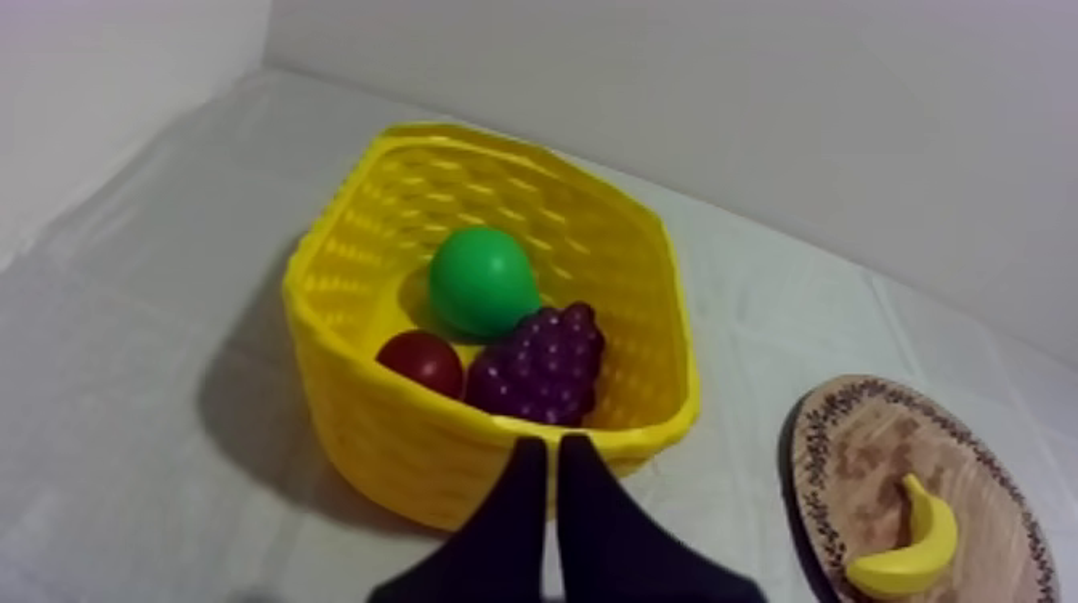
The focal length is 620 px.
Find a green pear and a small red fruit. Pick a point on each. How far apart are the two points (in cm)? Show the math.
Green pear: at (482, 283), depth: about 35.9 cm
Small red fruit: at (421, 361), depth: about 30.6 cm
Gap across the image: about 4.9 cm
Depth gap = 35.9 - 30.6 = 5.3 cm
Total distance = sqrt(gap across the image^2 + depth gap^2) = sqrt(4.9^2 + 5.3^2) = 7.2 cm
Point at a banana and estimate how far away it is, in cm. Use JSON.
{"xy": [929, 554], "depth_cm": 30.6}
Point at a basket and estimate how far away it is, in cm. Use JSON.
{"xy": [401, 433], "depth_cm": 23.2}
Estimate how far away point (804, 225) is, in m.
0.66
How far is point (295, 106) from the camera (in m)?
0.61
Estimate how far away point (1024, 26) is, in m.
0.47
